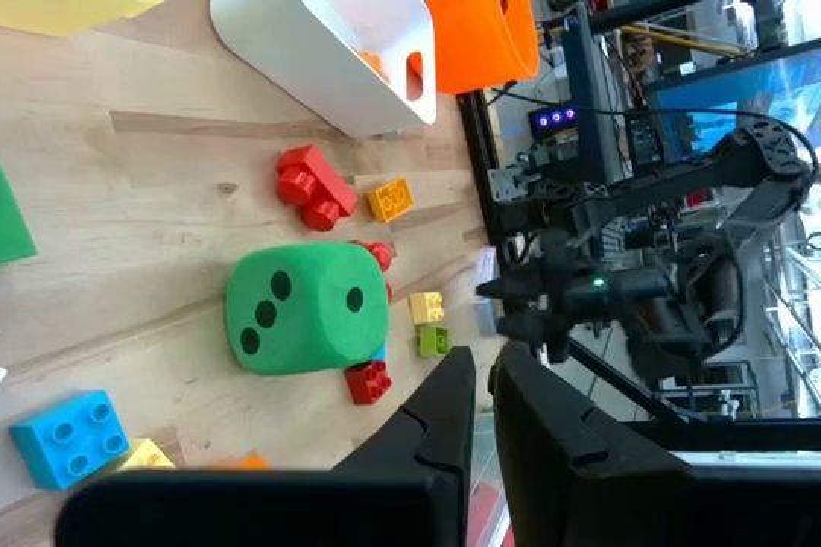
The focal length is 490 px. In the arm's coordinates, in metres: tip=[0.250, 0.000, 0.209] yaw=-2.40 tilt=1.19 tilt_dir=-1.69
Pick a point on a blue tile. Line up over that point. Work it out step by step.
Blue tile: pixel (72, 439)
Where the gripper would land: (3, 396)
Offset right in the image ~ 0.021 m
Offset up in the image ~ -0.018 m
Image right, in the arm's axes = (cos(yaw), sin(yaw)) = (cos(-2.40), sin(-2.40)) = (-0.737, -0.675)
Image up, in the arm's axes = (-sin(yaw), cos(yaw)) = (0.675, -0.737)
Move = offset right * image right + offset up * image up = 0.021 * (-0.737, -0.675) + (-0.018) * (0.675, -0.737) = (-0.028, -0.001) m
Target = tip + move = (0.250, 0.000) + (-0.028, -0.001) = (0.222, -0.001) m
Length of the move = sqrt((-0.028)**2 + (-0.001)**2) = 0.028 m
Lined up already (within 0.02 m)? 0.028 >= 0.02, so no
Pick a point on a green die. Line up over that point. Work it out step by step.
Green die: pixel (304, 290)
Where the gripper would land: (3, 396)
Offset right in the image ~ 0.105 m
Offset up in the image ~ 0.064 m
Image right, in the arm's axes = (cos(yaw), sin(yaw)) = (cos(-2.40), sin(-2.40)) = (-0.737, -0.675)
Image up, in the arm's axes = (-sin(yaw), cos(yaw)) = (0.675, -0.737)
Move = offset right * image right + offset up * image up = 0.105 * (-0.737, -0.675) + 0.064 * (0.675, -0.737) = (-0.034, -0.118) m
Target = tip + move = (0.250, 0.000) + (-0.034, -0.118) = (0.216, -0.118) m
Length of the move = sqrt((-0.034)**2 + (-0.118)**2) = 0.123 m
Lined up already (within 0.02 m)? 0.123 >= 0.02, so no
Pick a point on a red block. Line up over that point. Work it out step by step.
Red block: pixel (365, 377)
Where the gripper would land: (3, 396)
Offset right in the image ~ 0.239 m
Offset up in the image ~ 0.029 m
Image right, in the arm's axes = (cos(yaw), sin(yaw)) = (cos(-2.40), sin(-2.40)) = (-0.737, -0.675)
Image up, in the arm's axes = (-sin(yaw), cos(yaw)) = (0.675, -0.737)
Move = offset right * image right + offset up * image up = 0.239 * (-0.737, -0.675) + 0.029 * (0.675, -0.737) = (-0.157, -0.183) m
Target = tip + move = (0.250, 0.000) + (-0.157, -0.183) = (0.093, -0.183) m
Length of the move = sqrt((-0.157)**2 + (-0.183)**2) = 0.241 m
Lined up already (within 0.02 m)? 0.241 >= 0.02, so no
